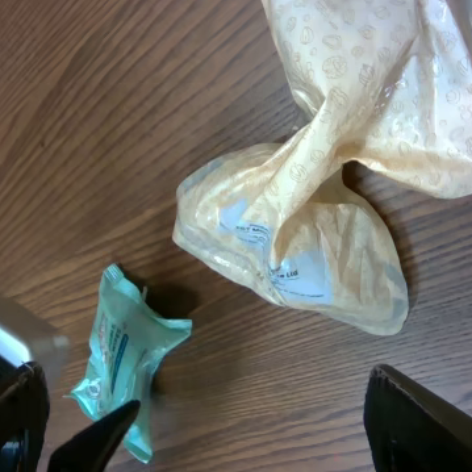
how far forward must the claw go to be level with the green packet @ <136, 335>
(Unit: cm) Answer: 15.8 centimeters
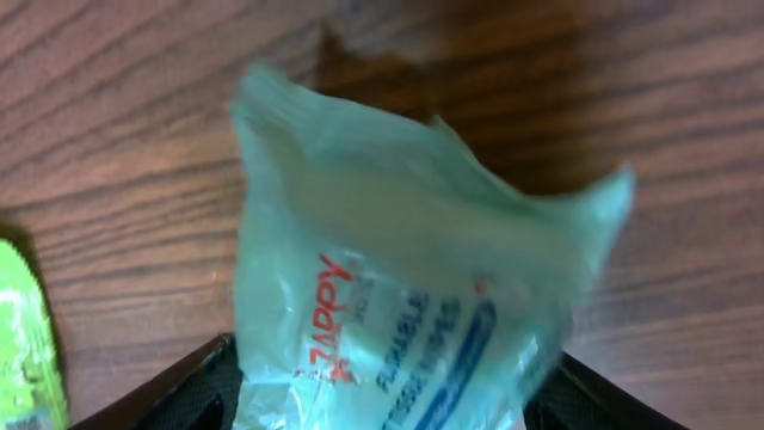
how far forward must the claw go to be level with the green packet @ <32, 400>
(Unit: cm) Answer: 4.7 centimeters
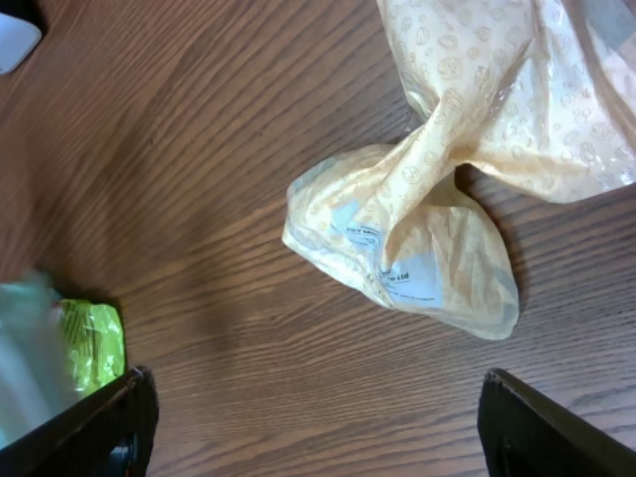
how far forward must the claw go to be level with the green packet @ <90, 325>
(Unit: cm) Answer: 26.7 centimeters
